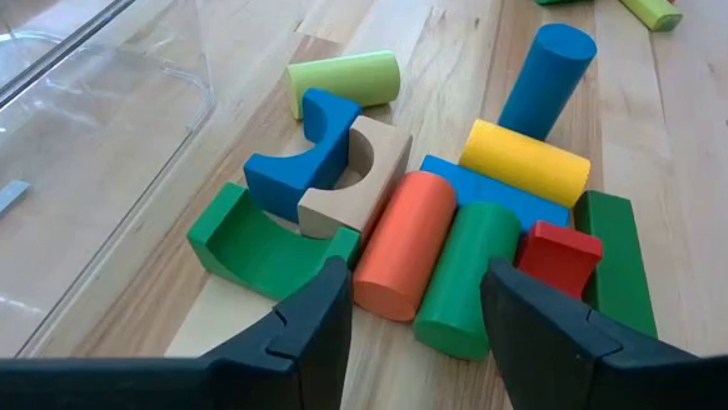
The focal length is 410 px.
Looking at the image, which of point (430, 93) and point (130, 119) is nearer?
point (130, 119)

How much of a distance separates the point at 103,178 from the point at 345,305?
0.525ft

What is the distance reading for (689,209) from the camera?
0.697 ft

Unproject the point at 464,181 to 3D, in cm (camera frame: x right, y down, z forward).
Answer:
(4.9, -1.1, 19.5)

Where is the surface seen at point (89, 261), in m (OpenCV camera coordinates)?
(-0.113, 0.024, 0.169)

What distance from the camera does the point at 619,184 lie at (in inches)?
8.57

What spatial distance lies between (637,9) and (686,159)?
157 millimetres

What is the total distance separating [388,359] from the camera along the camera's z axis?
15.8 cm

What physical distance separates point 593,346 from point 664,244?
18.3 cm

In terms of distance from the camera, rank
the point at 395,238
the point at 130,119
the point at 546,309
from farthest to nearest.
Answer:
1. the point at 130,119
2. the point at 395,238
3. the point at 546,309

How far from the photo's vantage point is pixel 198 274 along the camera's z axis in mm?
171

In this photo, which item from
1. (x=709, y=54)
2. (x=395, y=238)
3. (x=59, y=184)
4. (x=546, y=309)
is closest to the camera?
(x=546, y=309)

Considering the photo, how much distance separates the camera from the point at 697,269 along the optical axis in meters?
0.19

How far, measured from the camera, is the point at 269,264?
16.8cm

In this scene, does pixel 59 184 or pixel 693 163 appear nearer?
pixel 59 184

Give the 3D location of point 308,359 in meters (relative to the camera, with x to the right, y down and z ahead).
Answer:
(-0.009, 0.024, 0.063)

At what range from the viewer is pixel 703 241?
0.20 metres

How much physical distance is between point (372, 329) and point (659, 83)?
265 millimetres

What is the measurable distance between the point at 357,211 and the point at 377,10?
187mm

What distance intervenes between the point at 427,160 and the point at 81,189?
0.16m

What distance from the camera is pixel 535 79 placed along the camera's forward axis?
0.20 m

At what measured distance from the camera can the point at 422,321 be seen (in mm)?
149

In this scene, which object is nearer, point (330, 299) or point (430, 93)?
point (330, 299)
